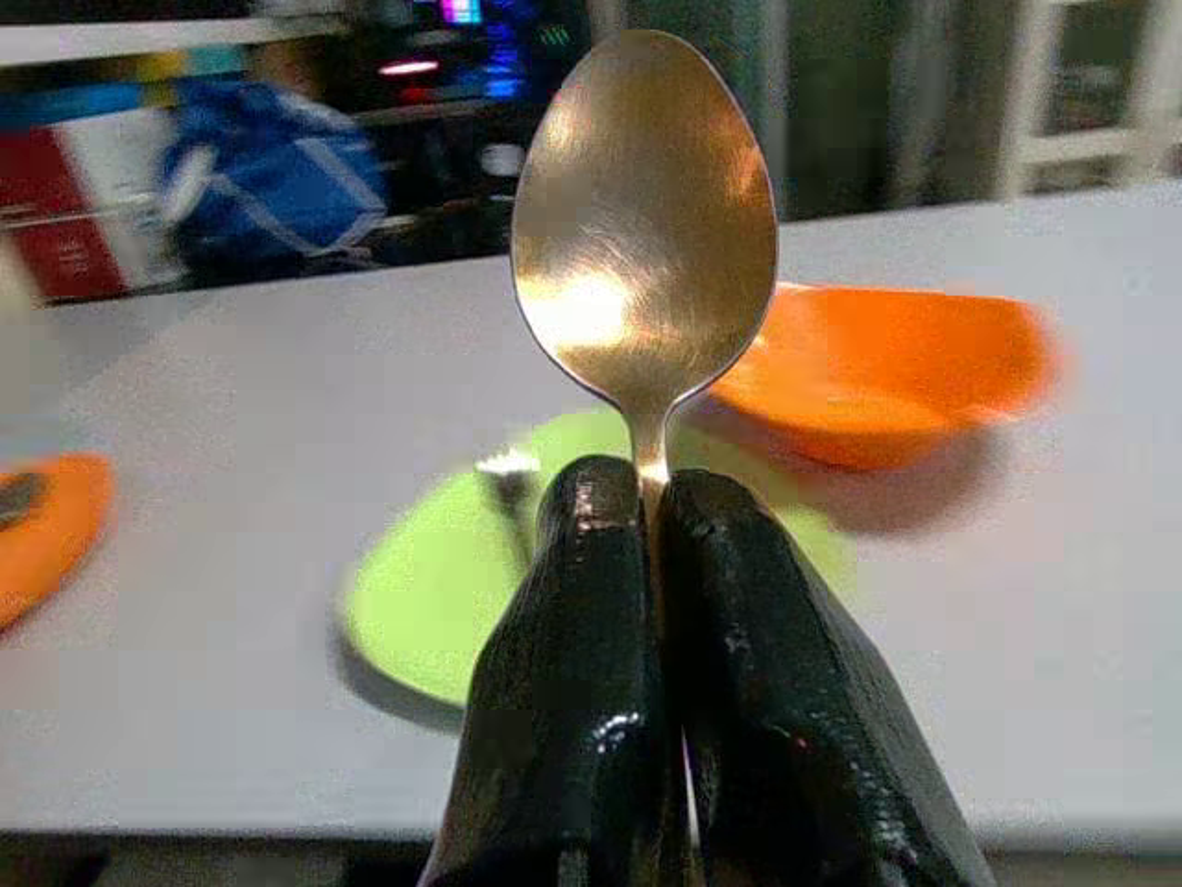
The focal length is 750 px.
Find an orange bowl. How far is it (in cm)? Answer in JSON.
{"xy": [863, 377], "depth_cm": 44.9}
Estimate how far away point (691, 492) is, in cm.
8.9
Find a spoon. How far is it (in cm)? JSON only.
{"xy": [641, 213], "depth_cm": 11.8}
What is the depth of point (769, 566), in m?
0.070
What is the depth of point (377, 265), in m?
1.006
